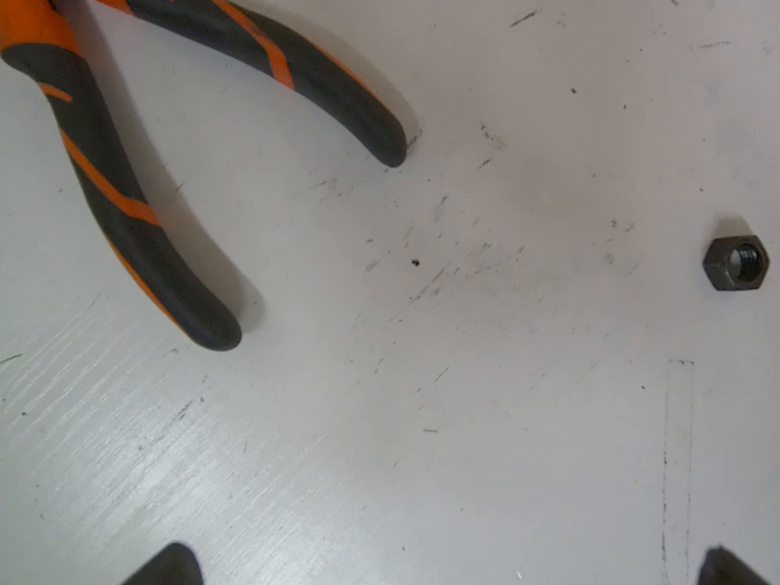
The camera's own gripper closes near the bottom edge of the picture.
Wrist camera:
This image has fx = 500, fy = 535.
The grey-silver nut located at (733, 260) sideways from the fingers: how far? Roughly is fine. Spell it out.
One hundred fifteen millimetres right.
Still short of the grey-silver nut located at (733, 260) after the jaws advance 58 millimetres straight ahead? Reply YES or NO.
YES.
